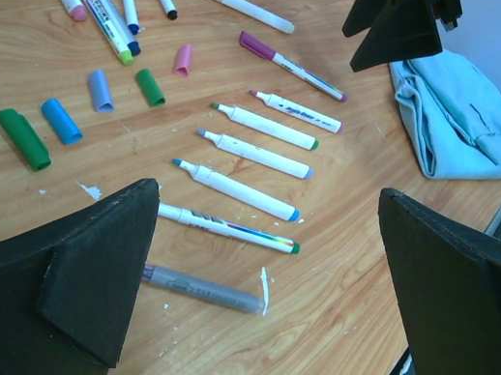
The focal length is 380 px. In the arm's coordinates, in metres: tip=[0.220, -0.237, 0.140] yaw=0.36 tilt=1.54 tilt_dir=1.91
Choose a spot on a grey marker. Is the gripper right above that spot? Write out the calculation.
Grey marker: pixel (162, 277)
Going straight down, the gripper lands at: (168, 277)
Gap right in the picture ~ -0.004 m
Gap up in the picture ~ -0.001 m
Picture right, in the arm's axes = (cos(yaw), sin(yaw)) = (cos(0.36), sin(0.36)) = (0.936, 0.352)
Picture up, in the arm's axes = (-sin(yaw), cos(yaw)) = (-0.352, 0.936)
Move = gap right * picture right + gap up * picture up = -0.004 * (0.936, 0.352) + (-0.001) * (-0.352, 0.936) = (-0.003, -0.002) m
New position = tip + move = (0.220, -0.237) + (-0.003, -0.002) = (0.217, -0.239) m
Length of the move = sqrt((-0.003)**2 + (-0.002)**2) = 0.004 m
Lined up (within 0.02 m)? 0.004 < 0.02, so yes
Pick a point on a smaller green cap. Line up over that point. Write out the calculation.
Smaller green cap: pixel (145, 80)
Going straight down, the gripper lands at: (168, 277)
Gap right in the picture ~ -0.049 m
Gap up in the picture ~ 0.145 m
Picture right, in the arm's axes = (cos(yaw), sin(yaw)) = (cos(0.36), sin(0.36)) = (0.936, 0.352)
Picture up, in the arm's axes = (-sin(yaw), cos(yaw)) = (-0.352, 0.936)
Move = gap right * picture right + gap up * picture up = -0.049 * (0.936, 0.352) + 0.145 * (-0.352, 0.936) = (-0.097, 0.118) m
New position = tip + move = (0.220, -0.237) + (-0.097, 0.118) = (0.123, -0.119) m
Length of the move = sqrt((-0.097)**2 + 0.118**2) = 0.153 m
Lined up before the move (within 0.02 m)? 0.153 >= 0.02, so no
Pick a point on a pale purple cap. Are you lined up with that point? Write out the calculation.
Pale purple cap: pixel (99, 84)
Going straight down, the gripper lands at: (168, 277)
Gap right in the picture ~ -0.079 m
Gap up in the picture ~ 0.123 m
Picture right, in the arm's axes = (cos(yaw), sin(yaw)) = (cos(0.36), sin(0.36)) = (0.936, 0.352)
Picture up, in the arm's axes = (-sin(yaw), cos(yaw)) = (-0.352, 0.936)
Move = gap right * picture right + gap up * picture up = -0.079 * (0.936, 0.352) + 0.123 * (-0.352, 0.936) = (-0.117, 0.087) m
New position = tip + move = (0.220, -0.237) + (-0.117, 0.087) = (0.103, -0.150) m
Length of the move = sqrt((-0.117)**2 + 0.087**2) = 0.146 m
Lined up (within 0.02 m)? 0.146 >= 0.02, so no
